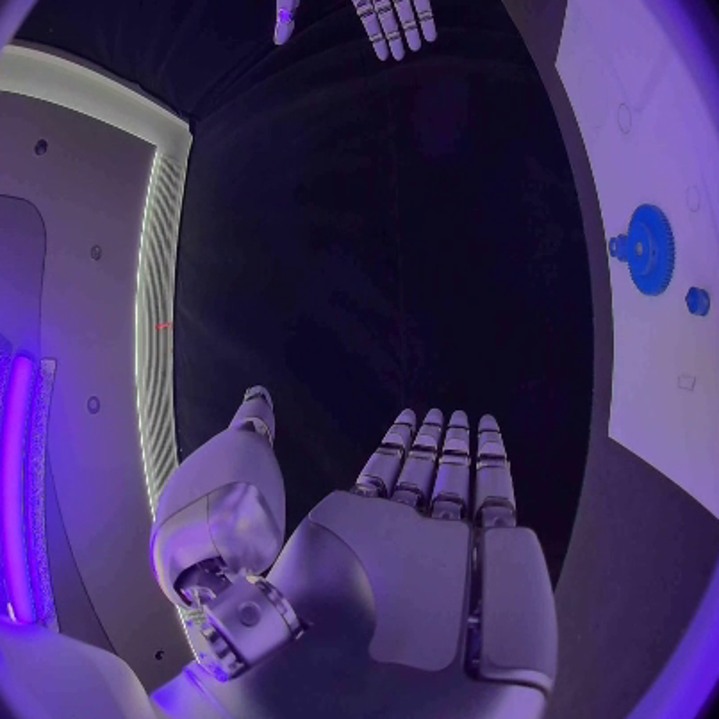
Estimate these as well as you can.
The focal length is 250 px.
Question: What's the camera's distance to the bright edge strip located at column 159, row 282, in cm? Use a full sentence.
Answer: The bright edge strip located at column 159, row 282 sits 105.9 centimetres from the camera.

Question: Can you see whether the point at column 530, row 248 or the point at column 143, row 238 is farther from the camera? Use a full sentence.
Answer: In terms of distance to the camera, between the point at column 530, row 248 and the point at column 143, row 238 the larger belongs to the point at column 143, row 238.

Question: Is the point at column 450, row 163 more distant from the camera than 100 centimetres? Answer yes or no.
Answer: No

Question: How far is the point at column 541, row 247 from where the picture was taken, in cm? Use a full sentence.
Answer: The distance from the camera to the point at column 541, row 247 is 43.9 centimetres.

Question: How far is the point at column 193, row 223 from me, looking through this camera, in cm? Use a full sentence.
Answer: Seen from the camera, the point at column 193, row 223 lies at a depth of 105.3 centimetres.

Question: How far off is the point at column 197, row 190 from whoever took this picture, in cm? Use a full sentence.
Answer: From the look of it, the point at column 197, row 190 is 105.3 centimetres from the camera.

